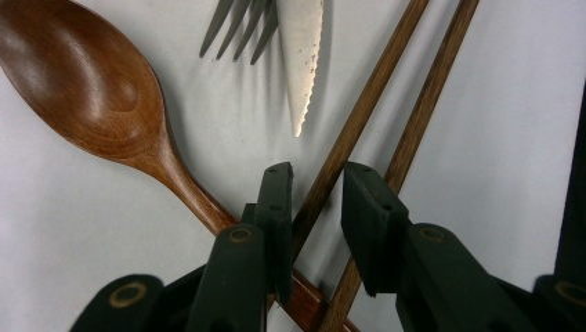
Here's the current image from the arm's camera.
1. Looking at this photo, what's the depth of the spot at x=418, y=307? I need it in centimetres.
6.1
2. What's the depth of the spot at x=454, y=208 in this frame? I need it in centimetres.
11.9
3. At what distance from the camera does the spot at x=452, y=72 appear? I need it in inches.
4.5
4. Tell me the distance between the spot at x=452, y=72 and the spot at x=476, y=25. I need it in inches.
0.8
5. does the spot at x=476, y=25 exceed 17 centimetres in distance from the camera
No
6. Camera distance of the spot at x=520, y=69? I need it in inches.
4.5
